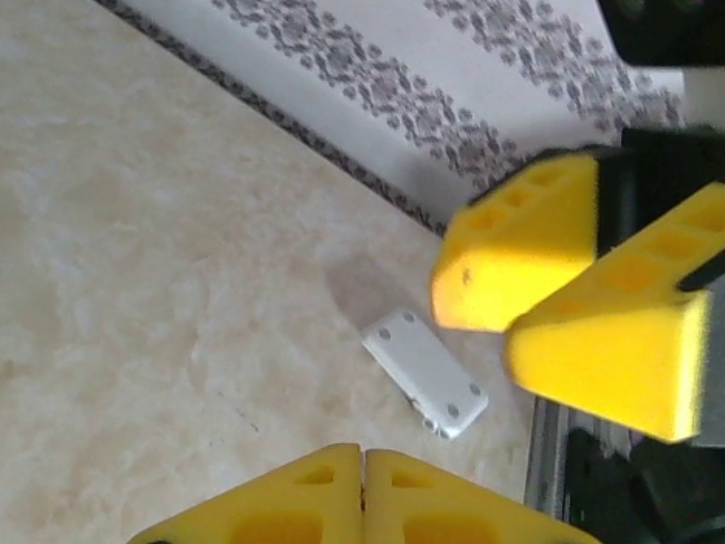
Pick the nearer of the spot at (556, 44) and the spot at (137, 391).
spot at (137, 391)
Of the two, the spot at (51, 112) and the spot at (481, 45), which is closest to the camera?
spot at (51, 112)
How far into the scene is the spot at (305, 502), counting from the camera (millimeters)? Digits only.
74
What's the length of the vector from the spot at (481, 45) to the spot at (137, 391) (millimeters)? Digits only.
462
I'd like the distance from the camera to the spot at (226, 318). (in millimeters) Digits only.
458
